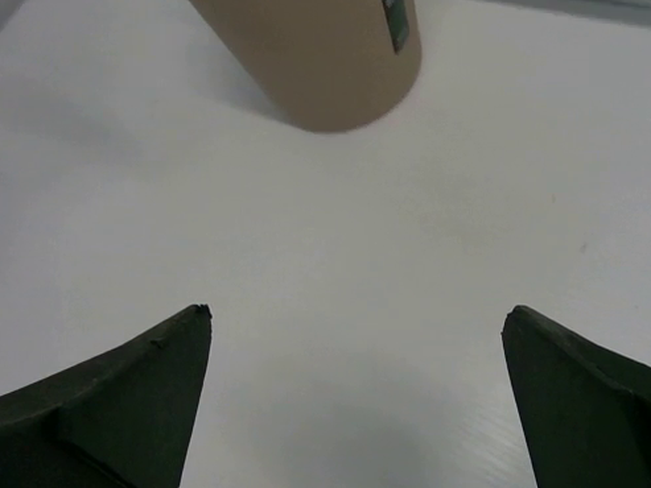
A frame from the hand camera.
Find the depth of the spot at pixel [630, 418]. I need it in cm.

7.6 centimetres

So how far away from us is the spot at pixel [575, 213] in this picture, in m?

0.383 metres

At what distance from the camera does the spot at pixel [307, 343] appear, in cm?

41.7 centimetres

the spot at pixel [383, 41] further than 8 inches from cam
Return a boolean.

True

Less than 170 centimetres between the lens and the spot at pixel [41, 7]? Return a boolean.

True

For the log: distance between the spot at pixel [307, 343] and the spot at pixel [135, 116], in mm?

346 millimetres

